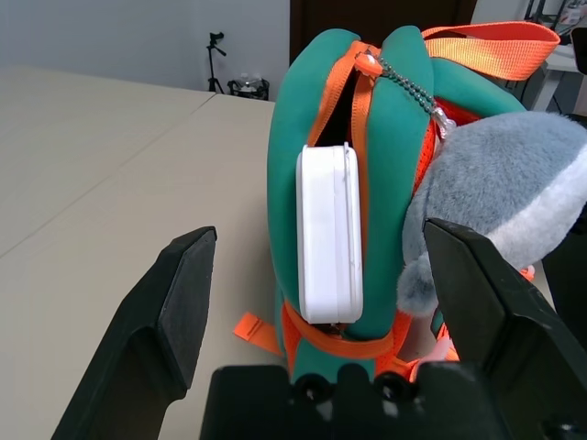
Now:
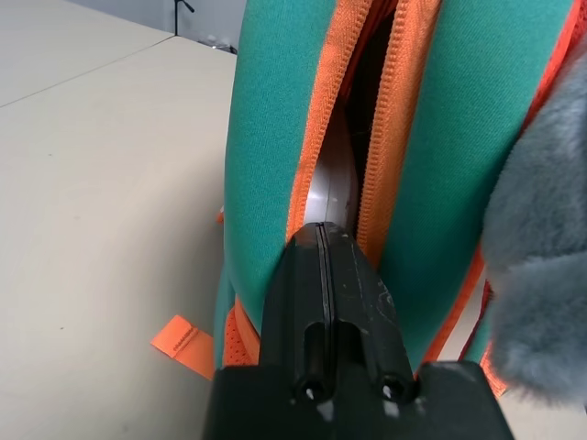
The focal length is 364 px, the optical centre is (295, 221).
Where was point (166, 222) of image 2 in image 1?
[231, 248]
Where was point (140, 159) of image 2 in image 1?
[205, 204]
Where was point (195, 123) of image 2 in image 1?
[242, 167]
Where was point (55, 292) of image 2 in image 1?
hidden
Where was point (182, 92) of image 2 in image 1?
[228, 143]
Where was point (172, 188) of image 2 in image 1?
[232, 222]
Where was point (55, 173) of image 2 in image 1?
[150, 223]
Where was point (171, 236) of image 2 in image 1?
[235, 258]
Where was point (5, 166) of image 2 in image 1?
[118, 223]
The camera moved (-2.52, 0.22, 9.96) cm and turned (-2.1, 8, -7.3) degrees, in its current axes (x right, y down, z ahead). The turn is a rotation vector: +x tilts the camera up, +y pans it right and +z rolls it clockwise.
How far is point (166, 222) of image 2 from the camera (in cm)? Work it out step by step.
In image 1: (231, 248)
Lens distortion: small
Corrected for the turn = (231, 248) rotated by (2.1, -8, 7.3) degrees = (175, 223)
Disparity in x = 175 − 166 = 9 px, too small to triangulate
Depth by eye ≈ 30.8 cm
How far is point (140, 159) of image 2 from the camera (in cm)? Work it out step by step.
In image 1: (205, 204)
Lens distortion: small
Corrected for the turn = (205, 204) rotated by (2.1, -8, 7.3) degrees = (153, 174)
Disparity in y = 174 − 159 = 15 px
Pixels from centre = 174 − 221 = -47 px
Depth = (focal length × move down − pixels from centre × move ahead) / disparity = (364 × 0.22 − (-47) × 9.96) / 15 = (80.08 − (-468.12)) / 15 = 548.2 / 15 = 36.5 cm
